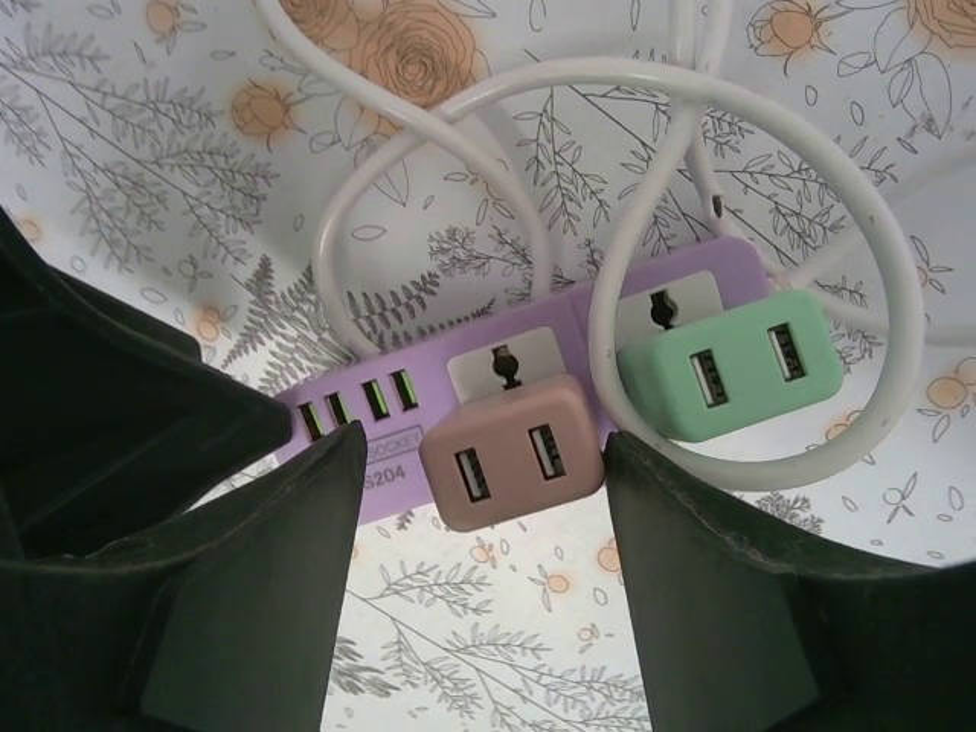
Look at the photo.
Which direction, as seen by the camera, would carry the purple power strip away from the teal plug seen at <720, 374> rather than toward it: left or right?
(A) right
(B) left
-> B
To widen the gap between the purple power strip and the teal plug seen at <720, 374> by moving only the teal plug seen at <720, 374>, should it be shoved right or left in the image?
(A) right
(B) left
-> A
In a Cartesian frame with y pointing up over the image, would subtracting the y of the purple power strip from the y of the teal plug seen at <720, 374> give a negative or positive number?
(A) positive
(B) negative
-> A
